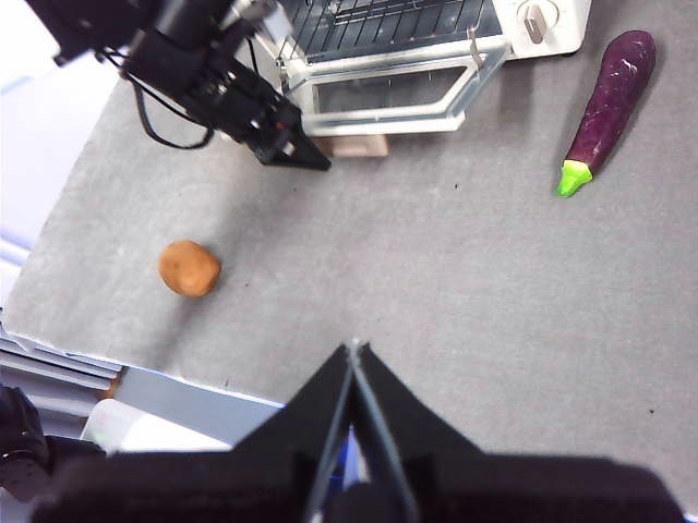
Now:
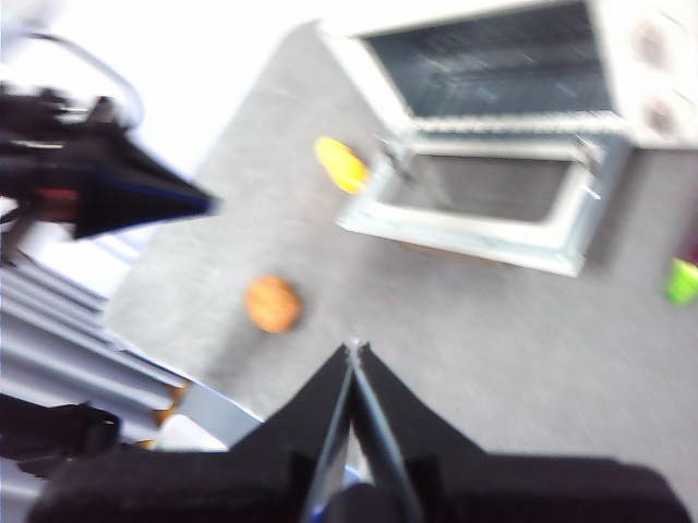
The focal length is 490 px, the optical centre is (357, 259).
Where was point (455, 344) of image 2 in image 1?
[375, 271]
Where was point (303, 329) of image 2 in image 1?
[224, 287]
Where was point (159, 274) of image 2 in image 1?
[59, 263]
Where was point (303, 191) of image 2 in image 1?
[203, 152]
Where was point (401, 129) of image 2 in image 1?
[294, 73]
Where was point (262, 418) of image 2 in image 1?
[195, 382]
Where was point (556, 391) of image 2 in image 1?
[471, 293]
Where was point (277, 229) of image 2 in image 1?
[181, 195]
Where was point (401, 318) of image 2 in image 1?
[321, 258]
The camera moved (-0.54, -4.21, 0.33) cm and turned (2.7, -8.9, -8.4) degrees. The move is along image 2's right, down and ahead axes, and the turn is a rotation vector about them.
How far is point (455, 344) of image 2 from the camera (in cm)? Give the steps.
In image 1: (375, 271)
Lens distortion: small
Corrected for the turn = (375, 271) rotated by (-2.7, 8.9, 8.4) degrees = (448, 303)
Disparity in y = 303 − 344 = -41 px
Pixels from centre = 303 − 259 = 44 px
Depth = (focal length × move down − pixels from centre × move ahead) ÷ disparity = (490 × (-4.21) − 44 × 0.33) ÷ (-41) = (-2062.9 − 14.52) ÷ (-41) = -2077.42 ÷ (-41) = 50.7 cm
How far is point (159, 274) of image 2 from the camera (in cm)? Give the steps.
In image 1: (59, 263)
Lens distortion: small
Corrected for the turn = (59, 263) rotated by (-2.7, 8.9, 8.4) degrees = (156, 250)
Disparity in y = 250 − 274 = -24 px
Pixels from centre = 250 − 259 = -9 px
Depth = (focal length × move down − pixels from centre × move ahead) ÷ disparity = (490 × (-4.21) − (-9) × 0.33) ÷ (-24) = (-2062.9 − (-2.97)) ÷ (-24) = -2059.93 ÷ (-24) = 85.8 cm
